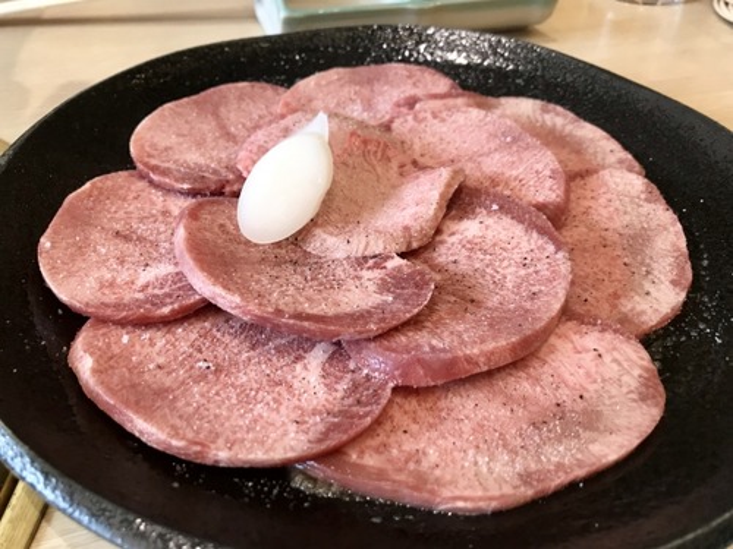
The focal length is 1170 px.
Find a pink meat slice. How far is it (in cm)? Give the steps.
Location: (507, 426)
Edges: (305, 470), (657, 379)
Apparent span = √((657 − 305)² + (470 − 379)²) = 364 px
Real span ≈ 9.5 cm
Distance from the camera = focal length × real span ÷ apparent span = 1170 × 9.5 ÷ 364 = 30.5 cm
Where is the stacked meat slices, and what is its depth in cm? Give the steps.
Location: (377, 293)
Edges: (43, 271), (680, 306)
Apparent span = √((680 − 43)² + (306 − 271)²) = 638 px
Real span ≈ 18.0 cm
Distance from the camera = focal length × real span ÷ apparent span = 1170 × 18.0 ÷ 638 = 33.0 cm
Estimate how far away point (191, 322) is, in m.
0.330
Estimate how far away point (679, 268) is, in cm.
36.1
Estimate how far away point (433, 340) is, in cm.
31.3
